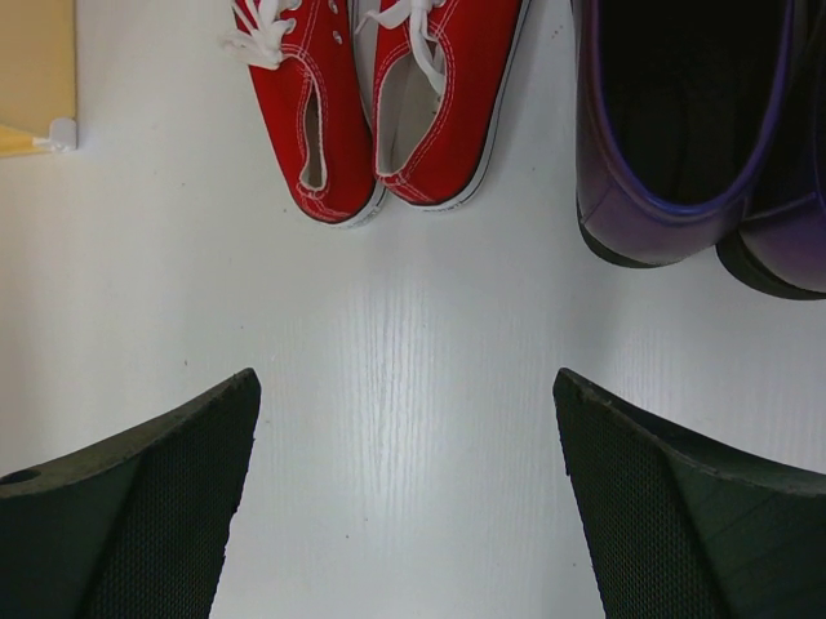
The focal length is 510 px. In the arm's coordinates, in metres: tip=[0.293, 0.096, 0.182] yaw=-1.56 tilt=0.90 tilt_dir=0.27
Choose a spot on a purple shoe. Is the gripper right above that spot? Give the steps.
Purple shoe: pixel (684, 78)
Going straight down, the gripper lands at: (494, 342)
Gap right in the picture: about 0.101 m
Gap up in the picture: about 0.134 m
Picture right, in the arm's axes = (cos(yaw), sin(yaw)) = (cos(-1.56), sin(-1.56)) = (0.011, -1.000)
Picture up, in the arm's axes = (-sin(yaw), cos(yaw)) = (1.000, 0.011)
Move = gap right * picture right + gap up * picture up = 0.101 * (0.011, -1.000) + 0.134 * (1.000, 0.011) = (0.135, -0.100) m
Target = tip + move = (0.293, 0.096) + (0.135, -0.100) = (0.428, -0.004) m
Distance to move = sqrt(0.135^2 + (-0.100)^2) = 0.168 m
Lined up (within 0.02 m)? 0.168 >= 0.02, so no
